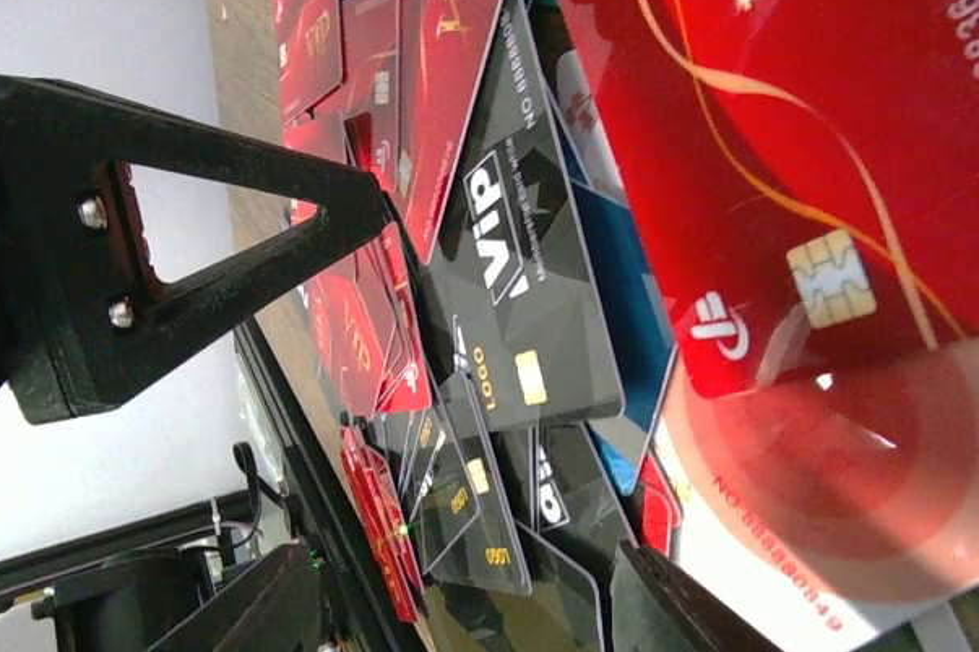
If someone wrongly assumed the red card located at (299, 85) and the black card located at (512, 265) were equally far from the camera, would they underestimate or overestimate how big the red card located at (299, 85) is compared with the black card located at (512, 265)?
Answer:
Underestimate.
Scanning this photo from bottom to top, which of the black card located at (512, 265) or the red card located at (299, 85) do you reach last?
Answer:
The red card.
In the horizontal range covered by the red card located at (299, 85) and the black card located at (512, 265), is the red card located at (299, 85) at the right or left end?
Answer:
Left.
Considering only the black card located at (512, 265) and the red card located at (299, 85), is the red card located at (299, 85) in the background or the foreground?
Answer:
The background.
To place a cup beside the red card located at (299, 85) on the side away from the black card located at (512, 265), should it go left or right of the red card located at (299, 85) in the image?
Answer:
Left.
